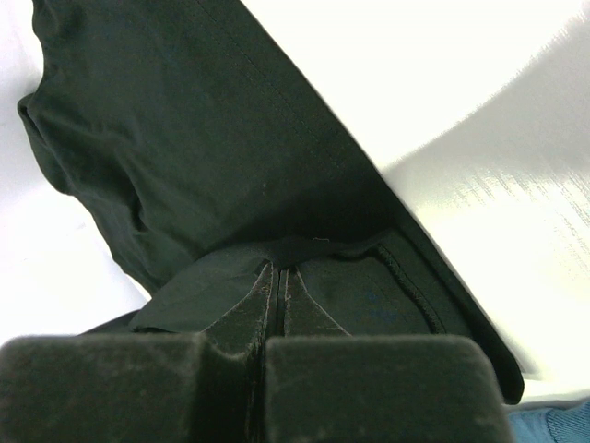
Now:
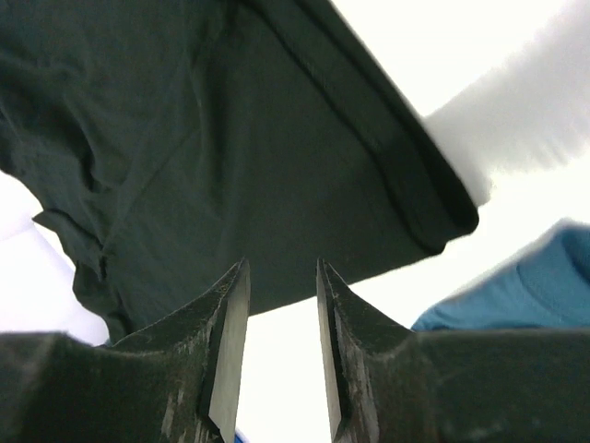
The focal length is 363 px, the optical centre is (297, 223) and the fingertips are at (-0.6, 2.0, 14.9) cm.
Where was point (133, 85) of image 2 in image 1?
[179, 162]
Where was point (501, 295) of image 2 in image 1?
[529, 435]
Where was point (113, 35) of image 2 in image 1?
[160, 121]
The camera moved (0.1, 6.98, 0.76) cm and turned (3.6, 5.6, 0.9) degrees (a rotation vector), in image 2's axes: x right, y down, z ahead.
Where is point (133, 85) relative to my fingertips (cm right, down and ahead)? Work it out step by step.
Match in image 1: (179, 162)
Lens distortion: small
Corrected for the turn = (179, 162) rotated by (-3.6, -5.6, -0.9) degrees = (139, 186)
Shift in y = 186 - 85 = 101 px
Pixels from centre = 186 - 223 = -37 px
Depth = (focal length * move down - pixels from centre * move ahead) / shift = (363 * 6.98 - (-37) * 0.76) / 101 = (2533.74 - (-28.12)) / 101 = 2561.86 / 101 = 25.4 cm
Right of the camera: about -11.6 cm
Down from the camera: about -9.7 cm
Offset = (right, down, depth) - fingertips = (-11.6, -9.7, 25.4) - (-0.6, 2.0, 14.9) = (-11.0, -11.7, 10.5) cm
Between the fingers? no
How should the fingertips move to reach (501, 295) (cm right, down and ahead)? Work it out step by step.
Match in image 1: (529, 435)
Lens distortion: small
Corrected for the turn = (529, 435) rotated by (-3.6, -5.6, -0.9) degrees = (493, 450)
Shift in y = 450 - 295 = 155 px
Pixels from centre = 450 - 223 = 227 px
Depth = (focal length * move down - pixels from centre * move ahead) / shift = (363 * 6.98 - 227 * 0.76) / 155 = (2533.74 - 172.52) / 155 = 2361.22 / 155 = 15.2 cm
Right of the camera = (x - centre x) * depth / focal length = (501 - 297) * 15.2 / 363 = 8.5 cm
Down from the camera = (y - centre y) * depth / focal length = (295 - 223) * 15.2 / 363 = 3.0 cm
Offset = (right, down, depth) - fingertips = (8.5, 3.0, 15.2) - (-0.6, 2.0, 14.9) = (9.1, 1.0, 0.3) cm
Between the fingers? no
